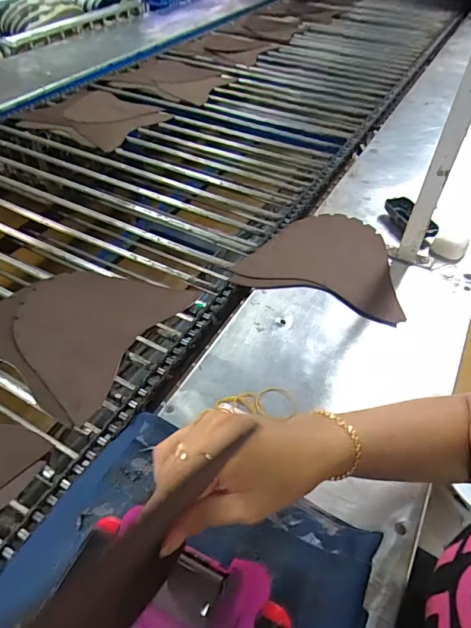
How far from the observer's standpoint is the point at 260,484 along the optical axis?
245 mm

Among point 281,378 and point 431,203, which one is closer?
point 281,378

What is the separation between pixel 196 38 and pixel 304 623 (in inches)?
69.38

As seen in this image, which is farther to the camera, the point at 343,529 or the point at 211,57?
the point at 211,57

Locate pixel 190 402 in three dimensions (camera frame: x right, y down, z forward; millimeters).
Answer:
(-55, 107, 510)

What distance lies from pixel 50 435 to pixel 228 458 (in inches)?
13.32

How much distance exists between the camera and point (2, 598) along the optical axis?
37.0 cm

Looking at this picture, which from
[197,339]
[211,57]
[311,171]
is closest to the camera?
[197,339]

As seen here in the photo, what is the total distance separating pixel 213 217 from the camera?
2.687ft

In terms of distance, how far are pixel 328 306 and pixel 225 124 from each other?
69.6 cm

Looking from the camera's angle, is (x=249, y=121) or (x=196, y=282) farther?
(x=249, y=121)

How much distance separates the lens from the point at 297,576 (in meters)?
0.382

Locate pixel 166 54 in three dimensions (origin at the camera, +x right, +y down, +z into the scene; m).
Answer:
(-0.238, -0.892, 1.455)

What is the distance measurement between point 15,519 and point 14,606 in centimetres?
8.7

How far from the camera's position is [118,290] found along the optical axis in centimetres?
66.4

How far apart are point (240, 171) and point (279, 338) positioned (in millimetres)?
471

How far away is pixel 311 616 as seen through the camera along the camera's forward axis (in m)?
0.358

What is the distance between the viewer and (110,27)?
1.651m

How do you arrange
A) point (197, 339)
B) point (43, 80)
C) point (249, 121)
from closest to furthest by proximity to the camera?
1. point (197, 339)
2. point (249, 121)
3. point (43, 80)

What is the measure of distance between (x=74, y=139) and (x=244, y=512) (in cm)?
98.8

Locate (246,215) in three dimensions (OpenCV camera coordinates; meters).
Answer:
(0.020, -0.183, 0.786)

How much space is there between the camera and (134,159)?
95.2cm

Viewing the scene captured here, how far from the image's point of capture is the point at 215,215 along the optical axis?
2.662 feet
